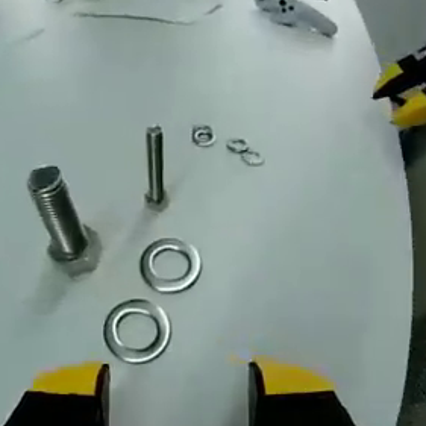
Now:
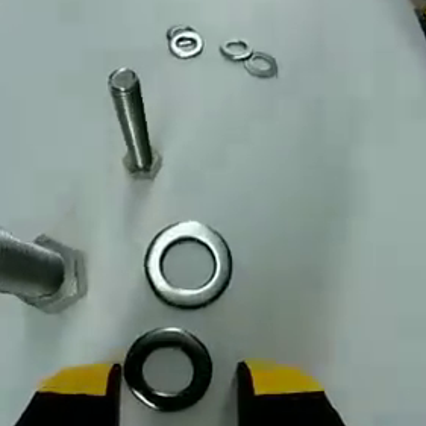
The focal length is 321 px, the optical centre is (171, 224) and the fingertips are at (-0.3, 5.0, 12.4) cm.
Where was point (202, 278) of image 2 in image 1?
[179, 275]
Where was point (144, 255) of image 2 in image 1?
[142, 252]
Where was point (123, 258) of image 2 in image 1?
[127, 252]
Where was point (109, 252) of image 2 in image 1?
[119, 246]
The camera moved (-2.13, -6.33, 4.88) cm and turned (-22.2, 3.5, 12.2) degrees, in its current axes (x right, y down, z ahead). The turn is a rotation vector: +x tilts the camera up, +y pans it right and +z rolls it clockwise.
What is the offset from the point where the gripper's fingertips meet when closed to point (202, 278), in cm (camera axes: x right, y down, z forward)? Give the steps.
Same point in image 1: (179, 275)
Lens distortion: small
Without the rotation = (179, 275) rotated by (22.2, -3.5, -12.2) degrees = (157, 149)
Disparity in y = 149 - 278 = -129 px
Pixels from centre = 149 - 224 = -75 px
Depth = (focal length * move down - pixels from centre * move ahead) / disparity = (321 * (-6.33) - (-75) * 4.88) / (-129) = (-2031.93 - (-366)) / (-129) = -1665.93 / (-129) = 12.9 cm
Right of the camera = (x - centre x) * depth / focal length = (202 - 171) * 12.9 / 321 = 1.2 cm
Down from the camera = (y - centre y) * depth / focal length = (278 - 224) * 12.9 / 321 = 2.2 cm
Offset = (right, down, depth) - fingertips = (1.2, 2.2, 12.9) - (-0.3, 5.0, 12.4) = (1.5, -2.8, 0.5) cm
Between the fingers? no
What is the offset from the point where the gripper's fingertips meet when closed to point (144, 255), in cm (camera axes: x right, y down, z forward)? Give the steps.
Same point in image 1: (142, 252)
Lens distortion: small
Without the rotation = (142, 252) rotated by (22.2, -3.5, -12.2) degrees = (114, 133)
Disparity in y = 133 - 255 = -122 px
Pixels from centre = 133 - 224 = -91 px
Depth = (focal length * move down - pixels from centre * move ahead) / disparity = (321 * (-6.33) - (-91) * 4.88) / (-122) = (-2031.93 - (-444.08)) / (-122) = -1587.85 / (-122) = 13.0 cm
Right of the camera = (x - centre x) * depth / focal length = (144 - 171) * 13.0 / 321 = -1.1 cm
Down from the camera = (y - centre y) * depth / focal length = (255 - 224) * 13.0 / 321 = 1.3 cm
Offset = (right, down, depth) - fingertips = (-1.1, 1.3, 13.0) - (-0.3, 5.0, 12.4) = (-0.8, -3.7, 0.6) cm
Between the fingers? no
